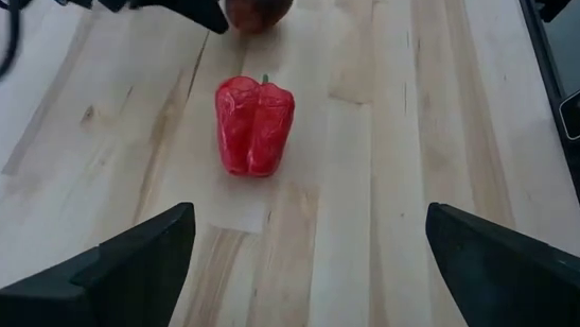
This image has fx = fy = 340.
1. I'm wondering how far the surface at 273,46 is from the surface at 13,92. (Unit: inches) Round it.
10 in
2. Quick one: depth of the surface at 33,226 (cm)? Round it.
26 cm
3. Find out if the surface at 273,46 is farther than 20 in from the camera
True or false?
false
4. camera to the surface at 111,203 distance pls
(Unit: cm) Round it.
27 cm
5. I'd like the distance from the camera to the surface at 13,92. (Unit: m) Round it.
0.31 m
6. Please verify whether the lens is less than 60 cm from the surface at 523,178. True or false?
true
